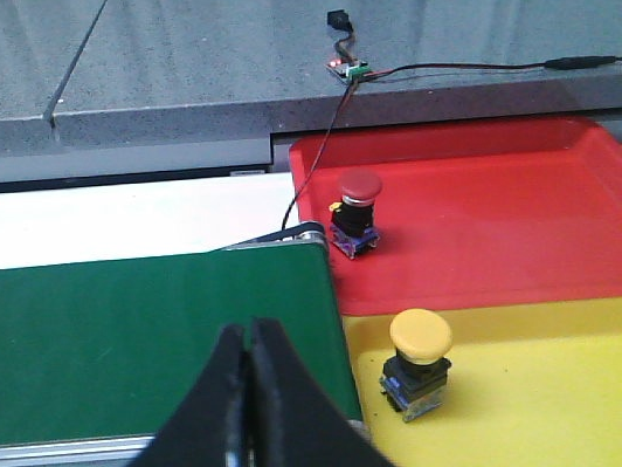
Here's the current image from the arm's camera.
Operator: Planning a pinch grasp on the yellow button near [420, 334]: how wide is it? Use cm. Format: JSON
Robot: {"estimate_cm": 3.6}
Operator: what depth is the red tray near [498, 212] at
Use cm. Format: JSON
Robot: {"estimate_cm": 54.9}
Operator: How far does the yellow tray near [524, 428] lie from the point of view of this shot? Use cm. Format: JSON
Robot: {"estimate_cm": 38.2}
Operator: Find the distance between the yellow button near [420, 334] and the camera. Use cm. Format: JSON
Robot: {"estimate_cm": 35.7}
